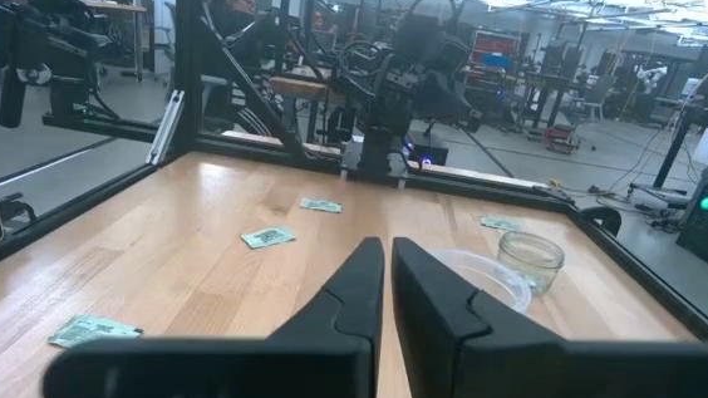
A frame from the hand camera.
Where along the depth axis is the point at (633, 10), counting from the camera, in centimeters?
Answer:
About 392.8 cm.
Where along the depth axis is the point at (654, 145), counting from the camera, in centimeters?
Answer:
About 405.4 cm.
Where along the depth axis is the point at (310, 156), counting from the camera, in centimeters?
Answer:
About 77.2 cm.
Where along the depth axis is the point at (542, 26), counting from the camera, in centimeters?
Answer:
About 410.9 cm.
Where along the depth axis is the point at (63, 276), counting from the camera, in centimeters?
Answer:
About 36.8 cm.
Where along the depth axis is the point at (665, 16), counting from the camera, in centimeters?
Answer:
About 377.7 cm.
